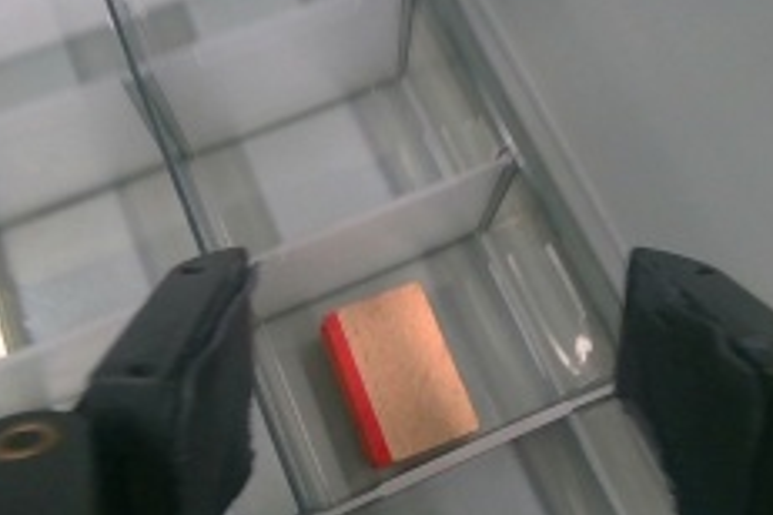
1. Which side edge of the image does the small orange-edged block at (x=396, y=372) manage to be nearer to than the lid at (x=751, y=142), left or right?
Left
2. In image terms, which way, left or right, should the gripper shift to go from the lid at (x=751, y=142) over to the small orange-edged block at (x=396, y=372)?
Left
